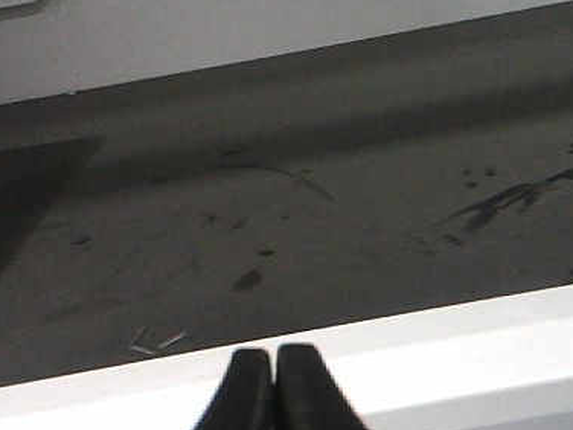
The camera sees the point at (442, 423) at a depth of 0.343 m.
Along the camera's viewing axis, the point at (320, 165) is 0.649 m out.
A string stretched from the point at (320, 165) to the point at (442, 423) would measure 0.339 m.
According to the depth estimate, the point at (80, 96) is 1.030 m from the camera.
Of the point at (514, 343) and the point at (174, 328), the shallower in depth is the point at (514, 343).
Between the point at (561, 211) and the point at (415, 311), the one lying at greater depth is the point at (561, 211).
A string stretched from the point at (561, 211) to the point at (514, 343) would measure 0.182 m.
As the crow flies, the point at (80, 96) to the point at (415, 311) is 0.738 m.
